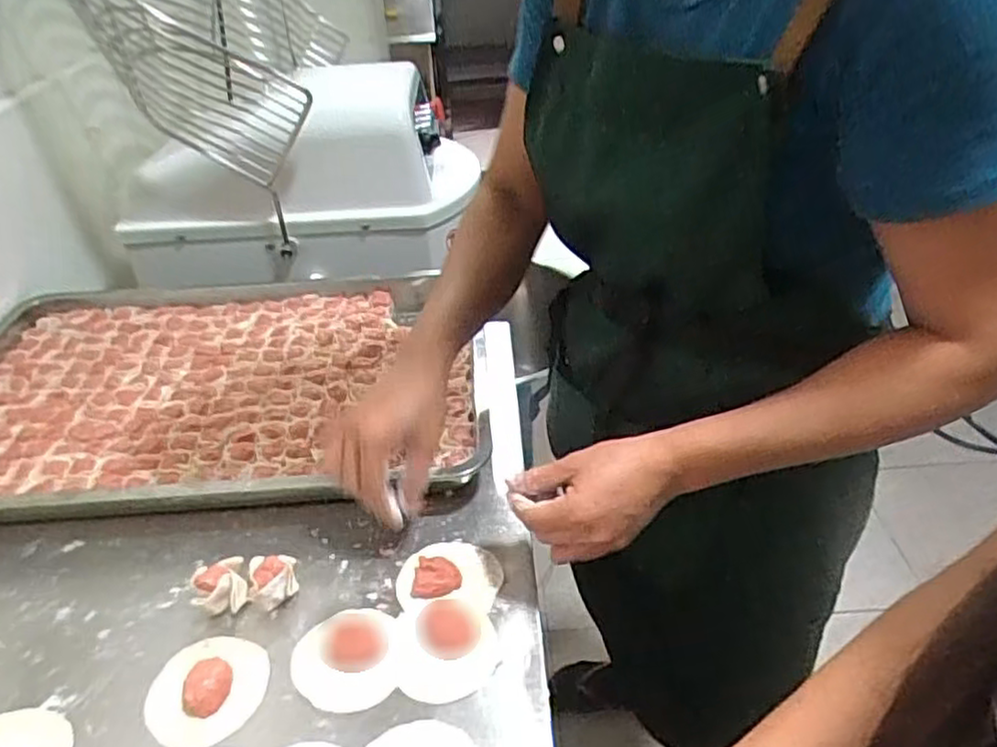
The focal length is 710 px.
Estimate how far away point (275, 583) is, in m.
0.562
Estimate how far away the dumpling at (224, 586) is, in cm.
57.5
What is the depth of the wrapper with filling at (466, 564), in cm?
59.4
